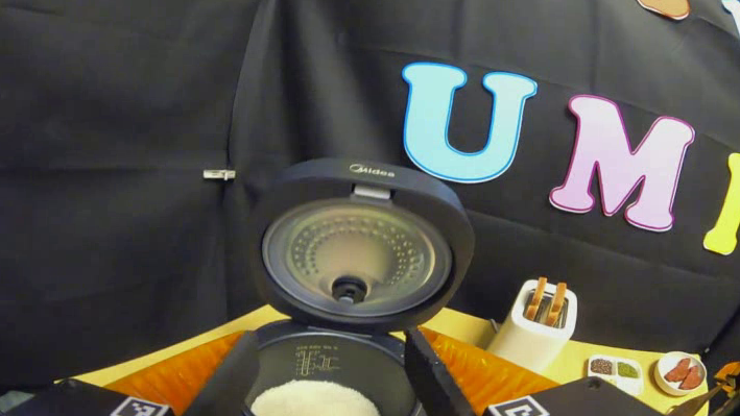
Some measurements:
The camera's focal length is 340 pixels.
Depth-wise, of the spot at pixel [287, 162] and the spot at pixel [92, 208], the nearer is the spot at pixel [92, 208].
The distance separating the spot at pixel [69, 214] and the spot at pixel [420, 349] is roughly 82 centimeters.
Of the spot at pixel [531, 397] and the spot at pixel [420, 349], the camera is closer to the spot at pixel [531, 397].
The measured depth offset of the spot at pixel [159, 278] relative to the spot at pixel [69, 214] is 27 centimeters.
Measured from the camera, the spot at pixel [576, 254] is 70 centimeters away.
